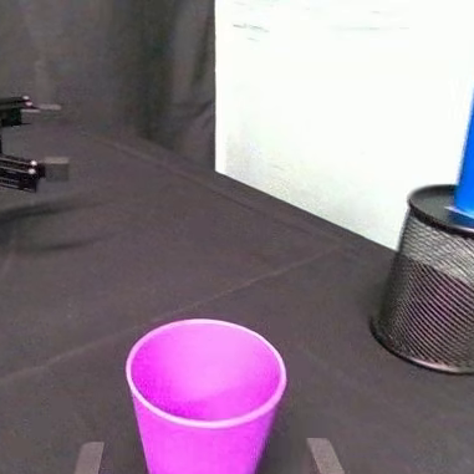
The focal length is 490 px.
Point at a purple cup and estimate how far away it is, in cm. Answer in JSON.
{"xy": [208, 380], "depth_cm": 23.4}
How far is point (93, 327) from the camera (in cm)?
35.9
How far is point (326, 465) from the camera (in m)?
0.15
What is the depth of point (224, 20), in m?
0.94
